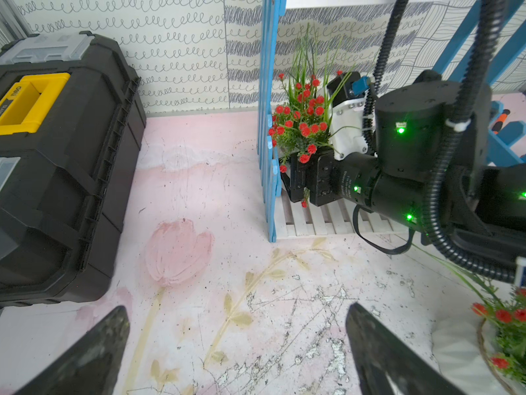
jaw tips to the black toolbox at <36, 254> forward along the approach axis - 4 inches.
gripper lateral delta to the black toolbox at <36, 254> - 8 inches left.
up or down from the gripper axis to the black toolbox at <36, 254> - Down.
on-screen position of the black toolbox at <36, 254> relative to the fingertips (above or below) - Above.
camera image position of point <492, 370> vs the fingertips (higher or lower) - Lower.
